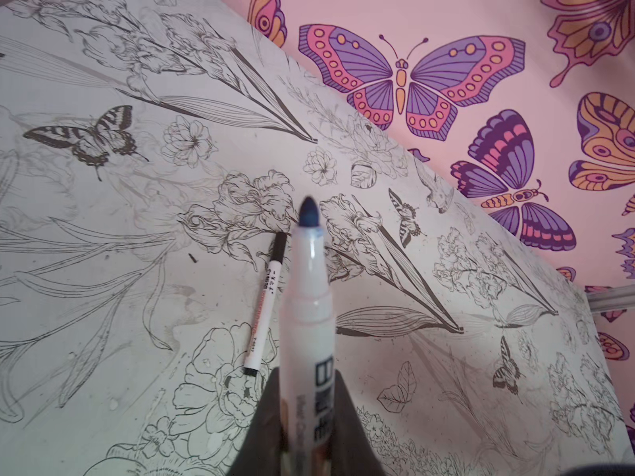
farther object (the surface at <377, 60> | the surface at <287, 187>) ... the surface at <377, 60>
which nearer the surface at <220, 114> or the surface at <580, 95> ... the surface at <220, 114>
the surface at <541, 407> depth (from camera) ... 444 millimeters
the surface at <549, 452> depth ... 412 millimeters
